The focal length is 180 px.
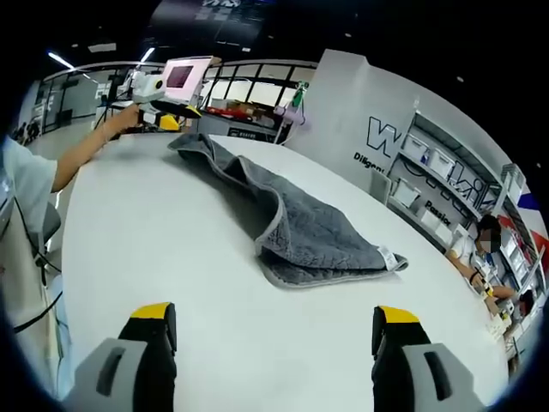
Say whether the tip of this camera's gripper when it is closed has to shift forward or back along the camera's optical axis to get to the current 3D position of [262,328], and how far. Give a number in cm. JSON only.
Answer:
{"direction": "forward", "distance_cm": 2.5}

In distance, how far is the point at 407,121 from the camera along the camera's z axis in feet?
5.700

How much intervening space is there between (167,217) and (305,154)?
2.757m

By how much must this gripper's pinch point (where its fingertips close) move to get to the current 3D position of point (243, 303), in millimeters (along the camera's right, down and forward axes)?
(-44, 29, 42)

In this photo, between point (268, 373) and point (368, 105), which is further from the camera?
point (368, 105)

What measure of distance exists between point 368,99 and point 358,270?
278.9cm

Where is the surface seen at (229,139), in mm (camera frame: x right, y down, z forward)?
(-233, -417, 836)

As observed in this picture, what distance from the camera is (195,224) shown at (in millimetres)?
241

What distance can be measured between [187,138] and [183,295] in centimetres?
39.2

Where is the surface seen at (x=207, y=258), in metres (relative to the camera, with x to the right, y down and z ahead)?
(-0.080, 0.045, 0.200)

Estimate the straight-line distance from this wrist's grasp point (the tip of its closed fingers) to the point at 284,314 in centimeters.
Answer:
6.5

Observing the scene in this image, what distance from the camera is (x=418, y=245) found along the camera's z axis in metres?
0.581

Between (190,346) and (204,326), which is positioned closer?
(190,346)

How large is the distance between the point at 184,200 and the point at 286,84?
4.084 m

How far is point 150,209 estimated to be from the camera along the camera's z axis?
22.5cm

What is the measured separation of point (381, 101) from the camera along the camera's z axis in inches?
72.95

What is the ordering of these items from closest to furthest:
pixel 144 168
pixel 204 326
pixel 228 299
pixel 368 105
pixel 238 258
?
pixel 204 326
pixel 228 299
pixel 238 258
pixel 144 168
pixel 368 105

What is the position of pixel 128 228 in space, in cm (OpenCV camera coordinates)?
(-19.1, 1.0, 17.8)

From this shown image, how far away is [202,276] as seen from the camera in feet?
0.582

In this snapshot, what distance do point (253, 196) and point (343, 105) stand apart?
2.683 meters

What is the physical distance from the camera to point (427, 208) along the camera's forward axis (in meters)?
1.849

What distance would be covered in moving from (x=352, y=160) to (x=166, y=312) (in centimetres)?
277.0

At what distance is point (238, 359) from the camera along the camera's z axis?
0.388ft

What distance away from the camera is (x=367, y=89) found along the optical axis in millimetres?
1880

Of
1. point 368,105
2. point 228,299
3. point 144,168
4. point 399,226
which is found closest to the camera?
point 228,299

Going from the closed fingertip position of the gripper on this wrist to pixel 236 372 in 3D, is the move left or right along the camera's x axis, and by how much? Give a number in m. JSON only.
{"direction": "left", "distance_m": 0.043}
